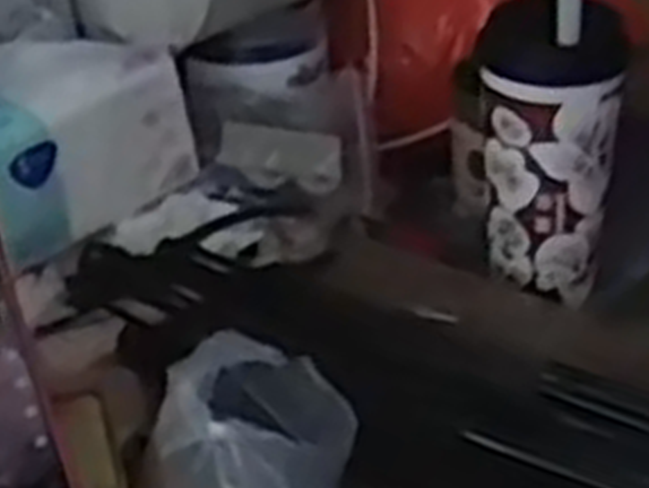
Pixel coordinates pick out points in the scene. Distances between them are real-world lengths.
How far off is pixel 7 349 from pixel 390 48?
0.493m

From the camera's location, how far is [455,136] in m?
1.033

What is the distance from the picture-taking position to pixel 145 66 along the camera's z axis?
859mm

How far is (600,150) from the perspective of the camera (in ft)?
2.890

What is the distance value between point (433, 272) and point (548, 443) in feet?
0.598

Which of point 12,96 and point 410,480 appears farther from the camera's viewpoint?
point 12,96

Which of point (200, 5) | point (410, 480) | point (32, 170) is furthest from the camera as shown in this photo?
point (200, 5)

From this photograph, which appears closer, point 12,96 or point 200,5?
point 12,96

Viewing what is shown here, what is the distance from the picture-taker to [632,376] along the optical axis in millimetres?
765

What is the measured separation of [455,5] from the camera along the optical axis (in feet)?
3.462

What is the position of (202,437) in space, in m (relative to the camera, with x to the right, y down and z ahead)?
(-0.051, 0.081, 0.639)

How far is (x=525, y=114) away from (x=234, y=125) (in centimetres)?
17.4

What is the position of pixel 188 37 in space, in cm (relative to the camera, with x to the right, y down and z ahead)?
(-8.2, -12.5, 93.5)

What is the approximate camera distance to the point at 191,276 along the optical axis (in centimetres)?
82.2

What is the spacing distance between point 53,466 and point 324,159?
35.3 centimetres

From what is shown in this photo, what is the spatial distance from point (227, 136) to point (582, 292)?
0.237 m

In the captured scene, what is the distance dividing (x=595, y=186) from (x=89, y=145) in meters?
0.292

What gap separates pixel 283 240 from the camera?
913 millimetres

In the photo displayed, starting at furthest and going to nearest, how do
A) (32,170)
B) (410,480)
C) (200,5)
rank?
(200,5) → (32,170) → (410,480)

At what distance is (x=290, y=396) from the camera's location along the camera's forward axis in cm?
68.6

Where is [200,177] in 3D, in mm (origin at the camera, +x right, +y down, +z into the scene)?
(-73, -39, 914)

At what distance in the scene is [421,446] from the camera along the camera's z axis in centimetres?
71.7
